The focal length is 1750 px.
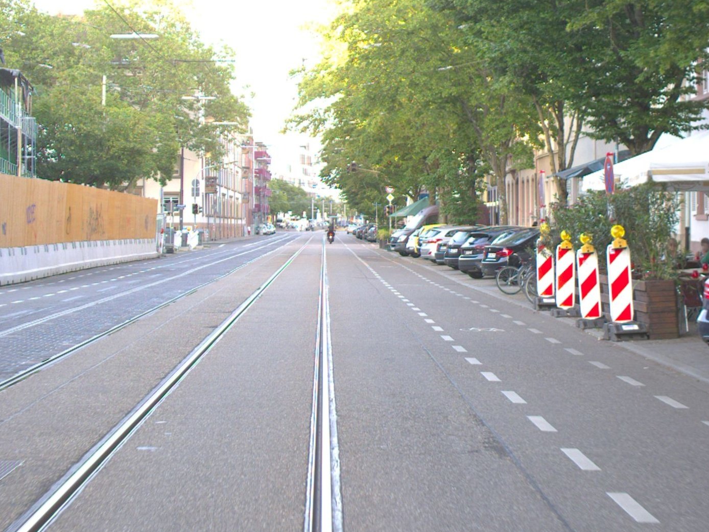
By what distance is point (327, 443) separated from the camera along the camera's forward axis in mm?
12170

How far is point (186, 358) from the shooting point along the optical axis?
1978cm

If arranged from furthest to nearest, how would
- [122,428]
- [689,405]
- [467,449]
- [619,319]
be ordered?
[619,319], [689,405], [122,428], [467,449]

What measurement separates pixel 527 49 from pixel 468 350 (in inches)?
618

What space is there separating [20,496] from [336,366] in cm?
975

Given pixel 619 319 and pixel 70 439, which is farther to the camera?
pixel 619 319

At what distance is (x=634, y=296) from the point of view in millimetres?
23526

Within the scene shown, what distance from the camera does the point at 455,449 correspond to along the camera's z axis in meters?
12.0

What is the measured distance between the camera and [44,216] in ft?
169

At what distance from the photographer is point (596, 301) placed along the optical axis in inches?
1019

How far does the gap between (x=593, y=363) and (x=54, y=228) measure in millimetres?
35567

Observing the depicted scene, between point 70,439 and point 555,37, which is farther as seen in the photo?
point 555,37

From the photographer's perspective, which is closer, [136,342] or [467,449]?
[467,449]

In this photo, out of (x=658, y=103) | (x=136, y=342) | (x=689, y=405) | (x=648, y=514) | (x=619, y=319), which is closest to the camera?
(x=648, y=514)

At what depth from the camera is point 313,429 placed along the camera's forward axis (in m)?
13.0

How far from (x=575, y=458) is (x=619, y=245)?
14.5 m

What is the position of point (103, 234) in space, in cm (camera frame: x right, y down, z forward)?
(-922, -116, 6412)

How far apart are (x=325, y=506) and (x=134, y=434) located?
359 centimetres

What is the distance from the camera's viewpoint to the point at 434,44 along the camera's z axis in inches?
2187

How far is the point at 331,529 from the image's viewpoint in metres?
8.92

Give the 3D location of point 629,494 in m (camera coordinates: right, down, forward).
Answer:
(1.61, 1.33, 10.30)

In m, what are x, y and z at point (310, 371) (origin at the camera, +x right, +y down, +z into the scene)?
(-0.45, 1.08, 18.07)

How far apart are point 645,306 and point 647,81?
995 centimetres
